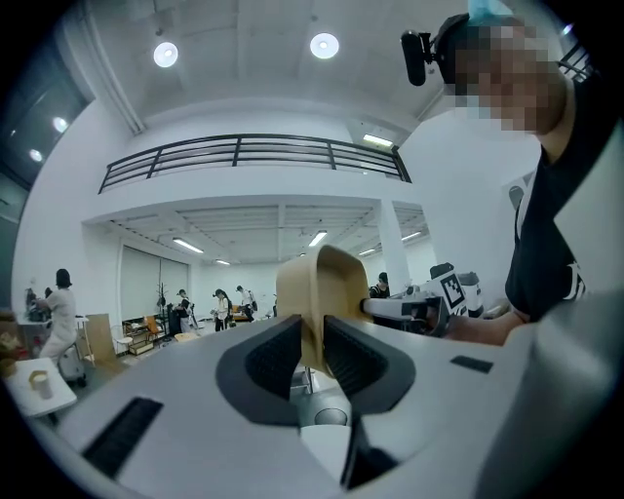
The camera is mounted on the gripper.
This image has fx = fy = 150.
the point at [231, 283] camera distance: 5.1m.
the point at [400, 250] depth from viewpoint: 1.9m.
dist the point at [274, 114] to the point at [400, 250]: 3.5m.
